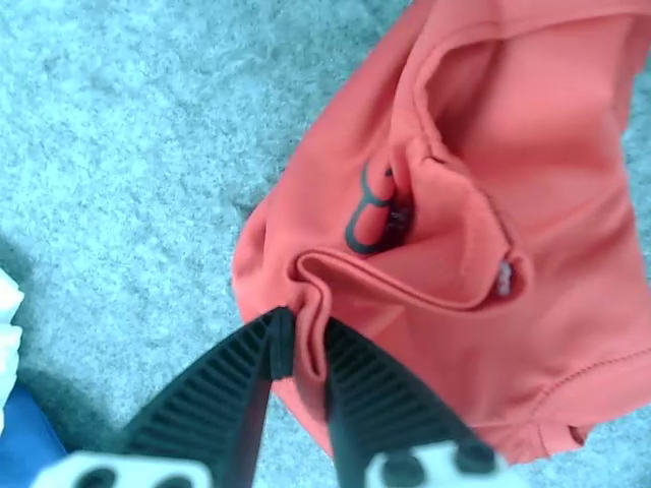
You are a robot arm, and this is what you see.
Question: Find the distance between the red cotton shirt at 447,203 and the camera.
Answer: 5.7 inches

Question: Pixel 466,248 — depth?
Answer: 5.7 inches

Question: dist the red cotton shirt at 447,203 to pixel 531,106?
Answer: 1.7 inches

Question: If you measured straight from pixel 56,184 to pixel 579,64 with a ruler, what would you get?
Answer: 7.6 inches

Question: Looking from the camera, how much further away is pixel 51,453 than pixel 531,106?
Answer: 1.9 inches

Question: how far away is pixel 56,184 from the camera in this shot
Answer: 7.3 inches

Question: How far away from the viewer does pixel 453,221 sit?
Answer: 5.7 inches

